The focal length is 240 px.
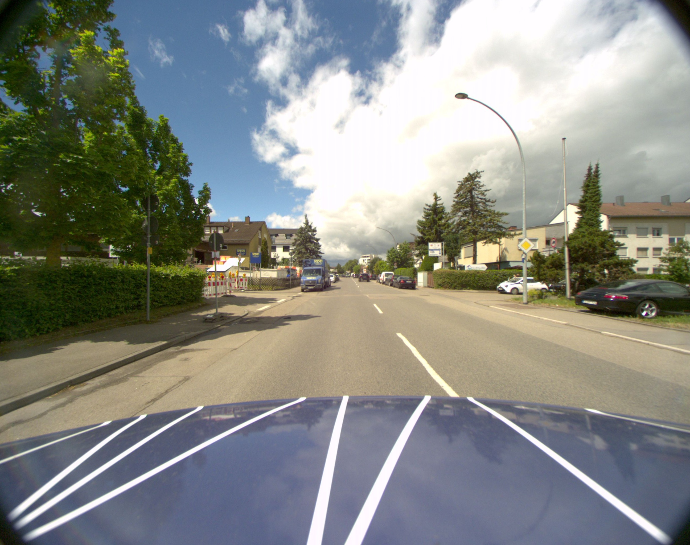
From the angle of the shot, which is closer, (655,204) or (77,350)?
(77,350)

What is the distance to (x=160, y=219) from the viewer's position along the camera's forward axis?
10859 millimetres

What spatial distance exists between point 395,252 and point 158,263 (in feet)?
121

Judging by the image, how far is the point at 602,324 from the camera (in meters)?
7.76

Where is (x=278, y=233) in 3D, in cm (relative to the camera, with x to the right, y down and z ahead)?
(-1571, -967, 5592)

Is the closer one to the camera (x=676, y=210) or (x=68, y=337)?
(x=68, y=337)

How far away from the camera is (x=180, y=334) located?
6751mm

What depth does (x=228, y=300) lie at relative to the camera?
47.4 feet

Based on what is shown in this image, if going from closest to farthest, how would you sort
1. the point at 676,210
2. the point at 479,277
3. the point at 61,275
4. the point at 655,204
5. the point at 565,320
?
1. the point at 61,275
2. the point at 565,320
3. the point at 479,277
4. the point at 676,210
5. the point at 655,204

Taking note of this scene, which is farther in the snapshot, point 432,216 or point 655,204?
point 655,204

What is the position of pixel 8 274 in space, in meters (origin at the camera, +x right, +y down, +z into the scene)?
(-6.91, -0.01, 4.97)

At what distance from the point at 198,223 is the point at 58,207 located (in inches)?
277

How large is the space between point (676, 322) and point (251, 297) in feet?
62.3

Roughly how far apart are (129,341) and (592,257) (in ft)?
59.1

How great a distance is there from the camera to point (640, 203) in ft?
118

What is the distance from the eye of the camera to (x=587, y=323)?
7871 mm

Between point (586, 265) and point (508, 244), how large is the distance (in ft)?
60.4

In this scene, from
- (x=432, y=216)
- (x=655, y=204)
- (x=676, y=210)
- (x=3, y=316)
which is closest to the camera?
(x=3, y=316)

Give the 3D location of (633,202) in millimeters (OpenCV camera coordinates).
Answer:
(43372, -10963, 36626)

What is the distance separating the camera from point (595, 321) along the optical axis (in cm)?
826

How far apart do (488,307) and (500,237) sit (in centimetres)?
1779

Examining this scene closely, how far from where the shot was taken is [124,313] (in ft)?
25.0

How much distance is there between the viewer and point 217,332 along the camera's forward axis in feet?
23.6
